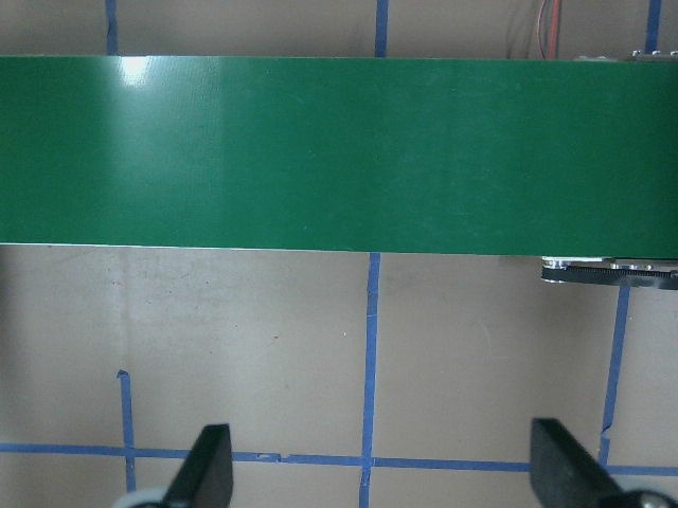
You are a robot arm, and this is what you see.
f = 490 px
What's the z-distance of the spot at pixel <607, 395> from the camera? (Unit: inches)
Somewhere near 19.1 inches.

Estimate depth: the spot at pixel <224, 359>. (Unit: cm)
49.1 centimetres, roughly.

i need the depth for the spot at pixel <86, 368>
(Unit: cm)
Roughly 49.7 centimetres from the viewpoint.

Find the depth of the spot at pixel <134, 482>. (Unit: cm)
It's about 51.7 centimetres away.

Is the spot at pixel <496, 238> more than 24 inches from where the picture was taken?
no

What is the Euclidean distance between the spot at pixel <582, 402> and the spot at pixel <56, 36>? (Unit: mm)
That's roughly 605 millimetres.

